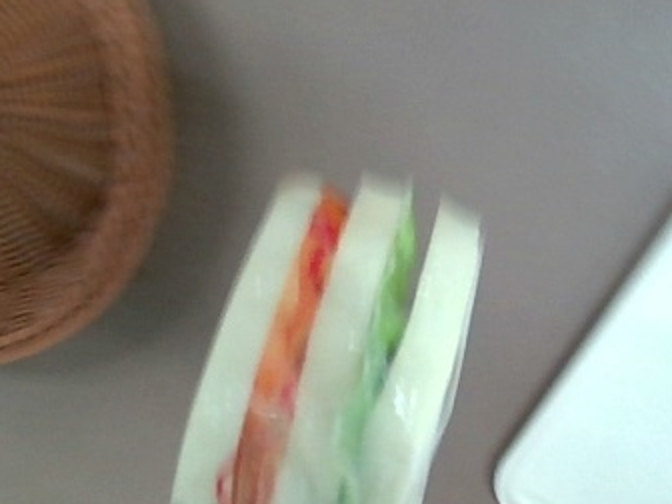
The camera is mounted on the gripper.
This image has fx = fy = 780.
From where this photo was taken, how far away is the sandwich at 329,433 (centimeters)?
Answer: About 13.0 cm
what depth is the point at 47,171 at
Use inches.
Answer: About 18.1 in
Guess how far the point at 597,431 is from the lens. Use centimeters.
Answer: About 46.7 cm
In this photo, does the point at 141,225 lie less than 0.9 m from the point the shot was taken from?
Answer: Yes
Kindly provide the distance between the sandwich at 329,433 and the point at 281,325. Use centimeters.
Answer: About 2.4 cm
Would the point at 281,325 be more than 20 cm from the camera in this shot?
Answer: No
